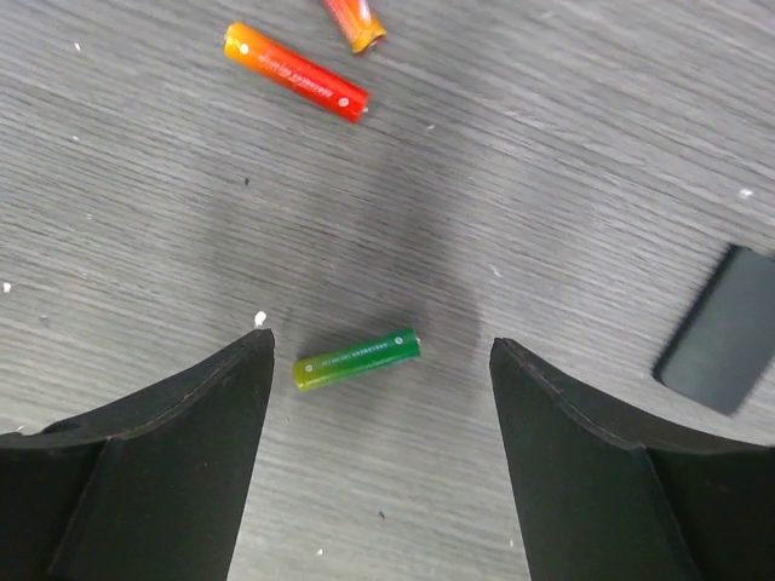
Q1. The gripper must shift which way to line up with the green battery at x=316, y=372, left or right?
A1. Left.

